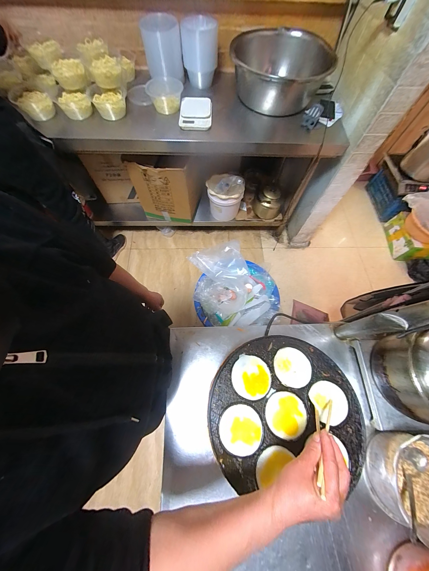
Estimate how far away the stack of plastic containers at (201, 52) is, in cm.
93.5
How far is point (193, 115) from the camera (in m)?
0.885
